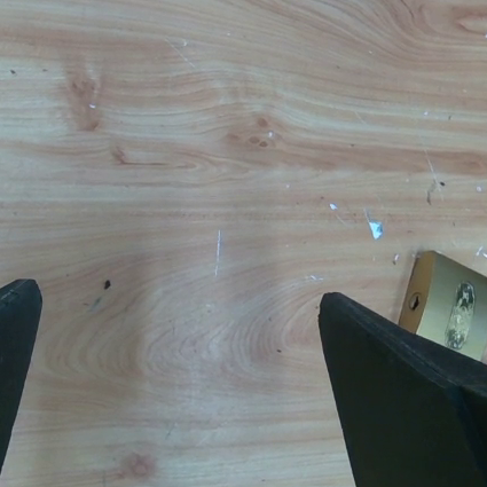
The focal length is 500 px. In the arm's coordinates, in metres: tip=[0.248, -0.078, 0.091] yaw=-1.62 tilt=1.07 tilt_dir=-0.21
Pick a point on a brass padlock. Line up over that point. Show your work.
Brass padlock: at (453, 299)
Where the gripper would land: (129, 305)
Offset right in the image ~ 0.171 m
Offset up in the image ~ 0.006 m
Image right, in the arm's axes = (cos(yaw), sin(yaw)) = (cos(-1.62), sin(-1.62)) = (-0.049, -0.999)
Image up, in the arm's axes = (-sin(yaw), cos(yaw)) = (0.999, -0.049)
Move = offset right * image right + offset up * image up = 0.171 * (-0.049, -0.999) + 0.006 * (0.999, -0.049) = (-0.002, -0.171) m
Goal = tip + move = (0.248, -0.078) + (-0.002, -0.171) = (0.246, -0.249) m
Length of the move = sqrt((-0.002)**2 + (-0.171)**2) = 0.171 m
Lined up already (within 0.02 m)? 0.171 >= 0.02, so no
